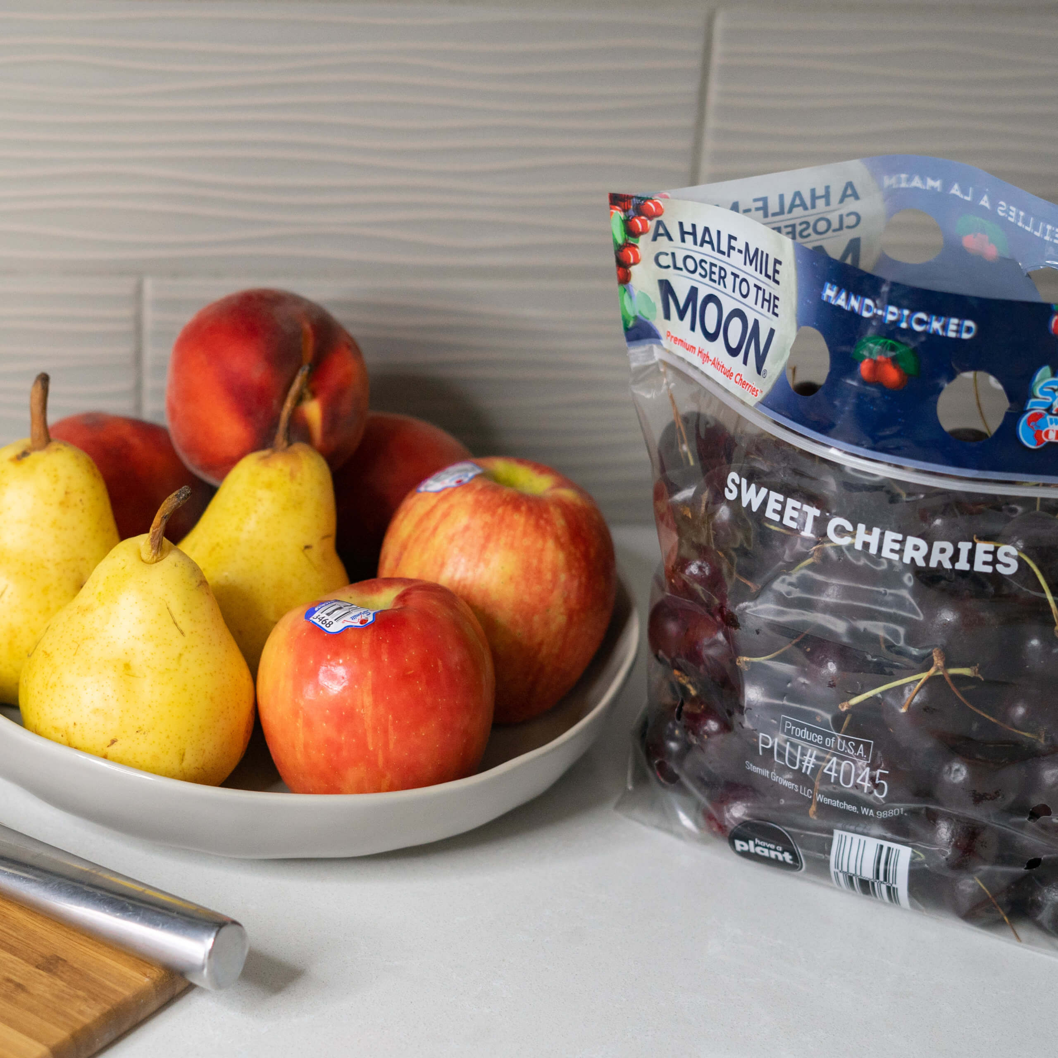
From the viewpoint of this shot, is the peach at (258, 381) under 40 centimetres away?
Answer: no
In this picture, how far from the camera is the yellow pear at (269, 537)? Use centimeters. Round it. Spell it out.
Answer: fifty-five centimetres
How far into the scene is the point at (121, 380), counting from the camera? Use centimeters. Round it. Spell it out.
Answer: sixty-nine centimetres
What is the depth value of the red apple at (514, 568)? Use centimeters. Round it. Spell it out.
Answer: fifty-four centimetres
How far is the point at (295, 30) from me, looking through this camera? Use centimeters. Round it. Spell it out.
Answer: sixty-four centimetres
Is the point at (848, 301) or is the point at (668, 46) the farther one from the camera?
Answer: the point at (668, 46)
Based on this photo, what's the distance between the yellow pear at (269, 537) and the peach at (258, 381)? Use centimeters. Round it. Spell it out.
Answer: seven centimetres
